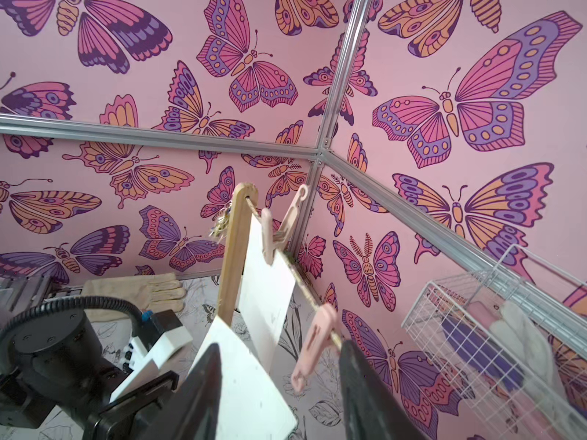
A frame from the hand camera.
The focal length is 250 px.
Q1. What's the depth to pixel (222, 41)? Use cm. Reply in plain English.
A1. About 54.3 cm.

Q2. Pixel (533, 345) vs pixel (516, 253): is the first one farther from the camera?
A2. No.

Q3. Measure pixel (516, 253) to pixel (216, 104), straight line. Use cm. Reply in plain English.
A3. About 64.9 cm apart.

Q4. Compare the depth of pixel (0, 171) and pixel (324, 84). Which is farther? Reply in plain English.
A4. Pixel (324, 84).

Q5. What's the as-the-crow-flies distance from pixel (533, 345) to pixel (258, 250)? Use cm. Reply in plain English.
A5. Around 32.3 cm.

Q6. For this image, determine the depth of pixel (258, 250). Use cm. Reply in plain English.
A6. Looks like 26.5 cm.

